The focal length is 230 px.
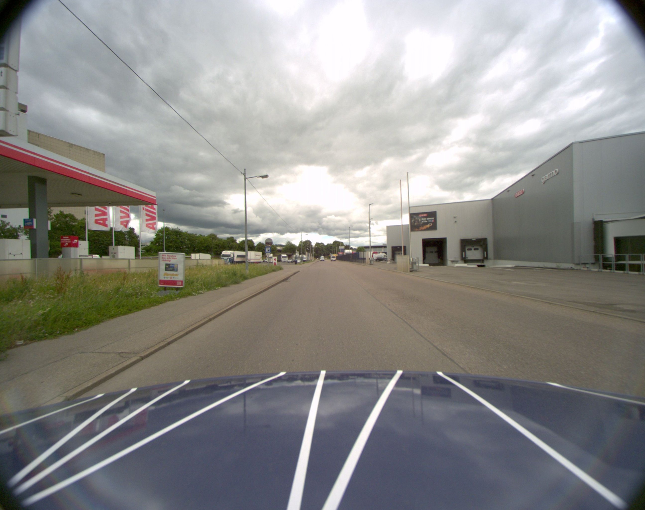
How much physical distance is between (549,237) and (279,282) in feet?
78.2

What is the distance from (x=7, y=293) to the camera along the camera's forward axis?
6.22 meters

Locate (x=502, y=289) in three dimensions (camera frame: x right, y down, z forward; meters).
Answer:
(7.43, 1.34, 9.41)

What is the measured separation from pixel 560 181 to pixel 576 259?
21.0 ft

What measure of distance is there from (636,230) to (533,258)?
365 inches

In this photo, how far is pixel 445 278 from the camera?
47.0ft

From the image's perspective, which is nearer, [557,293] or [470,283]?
[557,293]

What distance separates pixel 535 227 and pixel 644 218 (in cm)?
903

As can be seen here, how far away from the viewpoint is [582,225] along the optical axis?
16776 millimetres

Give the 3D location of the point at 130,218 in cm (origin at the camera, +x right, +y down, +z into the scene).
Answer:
(-2536, -507, 2971)

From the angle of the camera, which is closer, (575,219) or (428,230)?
(575,219)

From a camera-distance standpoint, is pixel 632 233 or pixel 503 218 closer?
pixel 632 233

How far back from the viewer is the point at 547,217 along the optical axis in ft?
66.5

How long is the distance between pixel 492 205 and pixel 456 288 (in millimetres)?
31144

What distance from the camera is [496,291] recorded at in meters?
9.12

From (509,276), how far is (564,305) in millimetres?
9589

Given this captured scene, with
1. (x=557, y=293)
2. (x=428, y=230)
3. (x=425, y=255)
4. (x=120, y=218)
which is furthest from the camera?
(x=425, y=255)

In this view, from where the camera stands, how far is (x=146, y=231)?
98.8 ft

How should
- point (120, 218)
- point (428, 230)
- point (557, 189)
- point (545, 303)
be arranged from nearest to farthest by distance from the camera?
point (545, 303), point (557, 189), point (120, 218), point (428, 230)

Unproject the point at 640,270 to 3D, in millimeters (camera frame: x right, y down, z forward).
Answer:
(17222, 687, 12309)

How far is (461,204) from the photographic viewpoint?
3501cm

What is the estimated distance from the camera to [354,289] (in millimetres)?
11193

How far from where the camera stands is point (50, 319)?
442 centimetres
